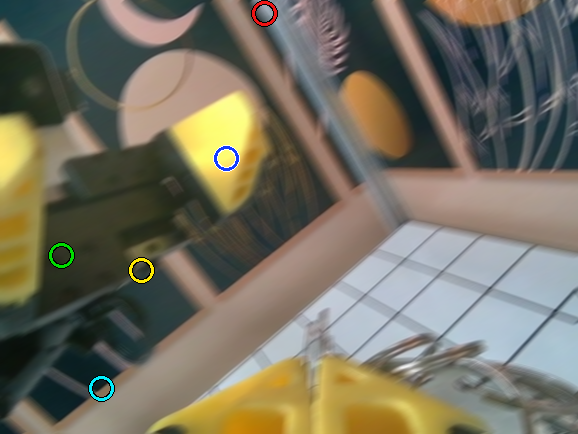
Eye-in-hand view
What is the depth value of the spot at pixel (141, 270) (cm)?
22.2 cm.
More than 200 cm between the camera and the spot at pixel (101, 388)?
No.
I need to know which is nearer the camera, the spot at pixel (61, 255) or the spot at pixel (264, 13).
The spot at pixel (61, 255).
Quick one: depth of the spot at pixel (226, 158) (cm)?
21.7 cm.
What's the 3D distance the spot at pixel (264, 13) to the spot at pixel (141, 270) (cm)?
69.4 cm.
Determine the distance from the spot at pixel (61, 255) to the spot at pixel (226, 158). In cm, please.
8.7 cm.
